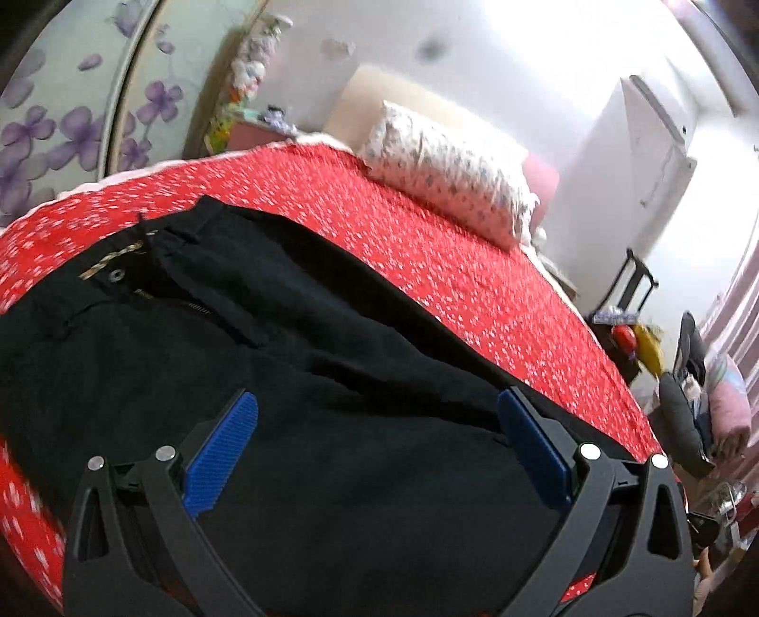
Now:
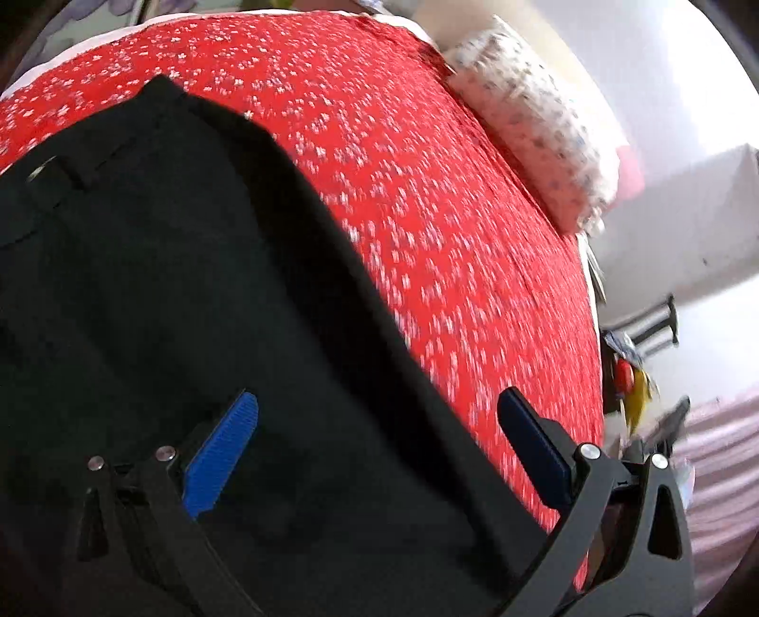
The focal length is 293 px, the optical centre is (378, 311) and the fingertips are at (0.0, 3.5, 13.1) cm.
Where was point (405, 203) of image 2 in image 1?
[370, 250]
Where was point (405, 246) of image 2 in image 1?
[378, 269]
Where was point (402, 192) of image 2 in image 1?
[365, 245]
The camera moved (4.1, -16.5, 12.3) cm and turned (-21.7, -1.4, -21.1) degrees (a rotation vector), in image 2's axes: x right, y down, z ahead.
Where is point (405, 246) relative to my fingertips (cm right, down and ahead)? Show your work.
Same point in image 1: (378, 269)
Lens distortion: small
Corrected for the turn = (378, 269) rotated by (21.7, 1.4, 21.1) degrees = (425, 150)
Disparity in y = 150 - 246 = -96 px
Pixels from centre = 150 - 311 = -161 px
Depth = (focal length · move down - pixels from centre · move ahead) / disparity = (293 · (-16.5) - (-161) · 12.3) / (-96) = (-4834.5 - (-1980.3)) / (-96) = -2854.2 / (-96) = 29.7 cm
Right of the camera = (x - centre x) · depth / focal length = (405 - 378) · 29.7 / 293 = 2.7 cm
Down from the camera = (y - centre y) · depth / focal length = (246 - 311) · 29.7 / 293 = -6.6 cm
From the fingertips = (right, down, depth) - fingertips = (2.7, -6.6, 29.7) - (0.0, 3.5, 13.1) = (2.7, -10.1, 16.6) cm
Between the fingers? no
